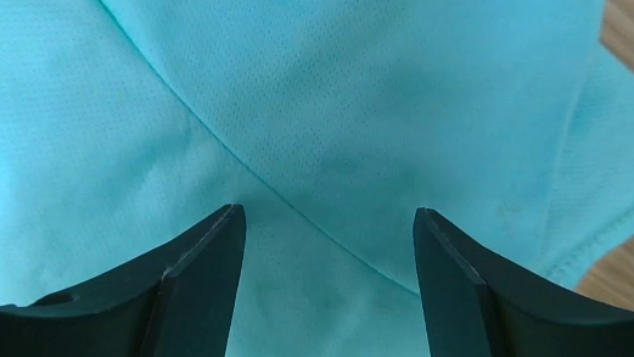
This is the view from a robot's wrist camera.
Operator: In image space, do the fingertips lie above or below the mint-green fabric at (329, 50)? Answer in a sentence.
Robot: In the camera image, the fingertips are below the mint-green fabric at (329, 50).
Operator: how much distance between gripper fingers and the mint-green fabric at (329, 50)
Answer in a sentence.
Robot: The mint-green fabric is 6cm away.
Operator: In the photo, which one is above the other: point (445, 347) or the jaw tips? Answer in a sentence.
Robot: The jaw tips appear above point (445, 347) in the photo.
